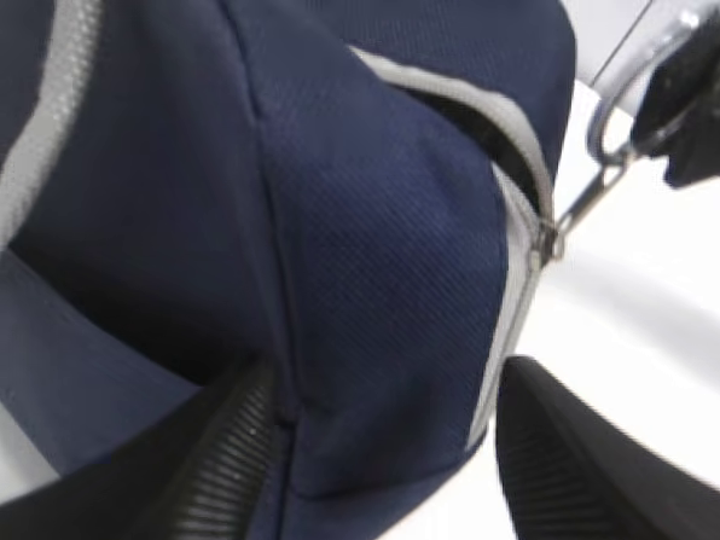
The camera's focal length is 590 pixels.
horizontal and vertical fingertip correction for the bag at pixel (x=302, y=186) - 0.6 in to the left, then 1.9 in up.
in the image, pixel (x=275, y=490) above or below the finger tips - Below.
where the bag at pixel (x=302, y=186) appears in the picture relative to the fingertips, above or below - Above.
